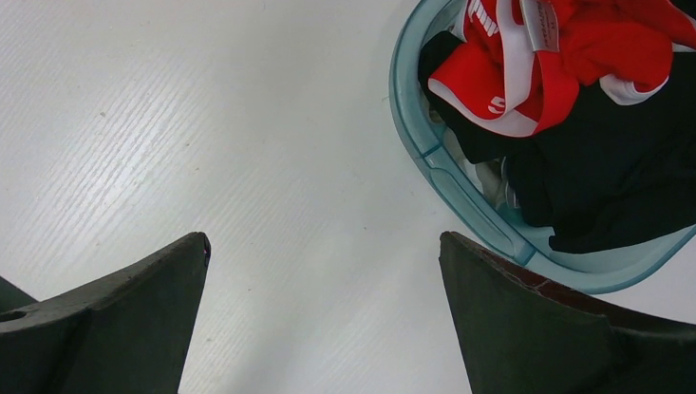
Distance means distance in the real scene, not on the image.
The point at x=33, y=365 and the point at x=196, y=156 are 28 centimeters apart.
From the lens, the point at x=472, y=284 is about 12 centimeters away.
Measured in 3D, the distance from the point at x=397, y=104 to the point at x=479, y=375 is 18 centimeters.
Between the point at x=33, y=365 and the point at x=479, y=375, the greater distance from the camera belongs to the point at x=479, y=375.
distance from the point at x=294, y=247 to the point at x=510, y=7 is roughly 23 centimeters
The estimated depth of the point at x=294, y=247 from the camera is 34 centimeters.
